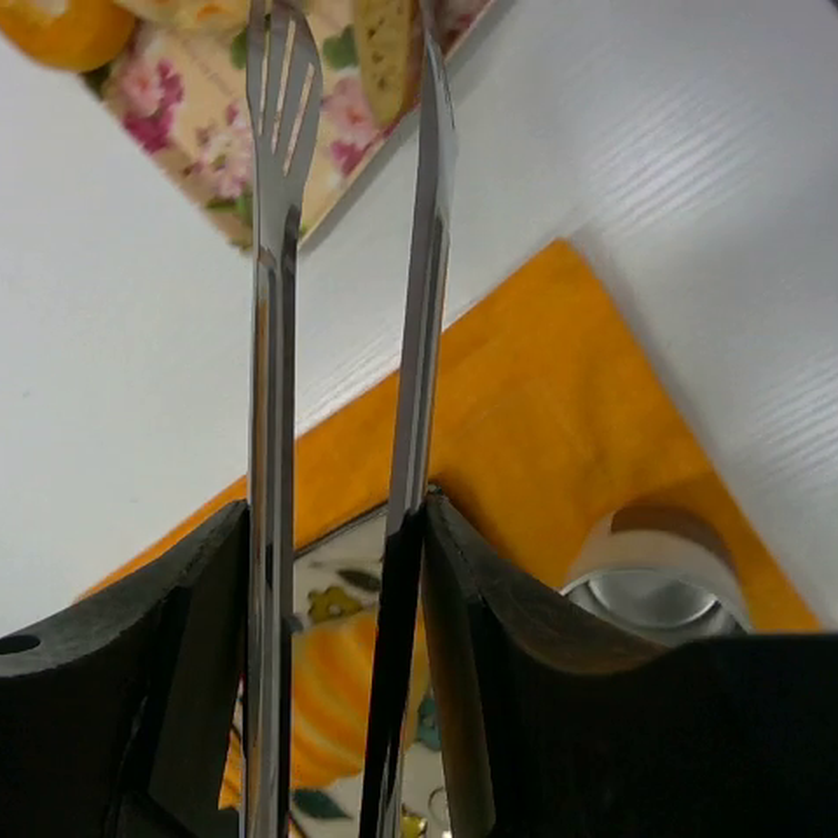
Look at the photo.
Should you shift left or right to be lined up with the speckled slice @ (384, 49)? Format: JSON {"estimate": "right"}
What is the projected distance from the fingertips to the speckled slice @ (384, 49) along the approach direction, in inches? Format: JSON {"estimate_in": 8.2}
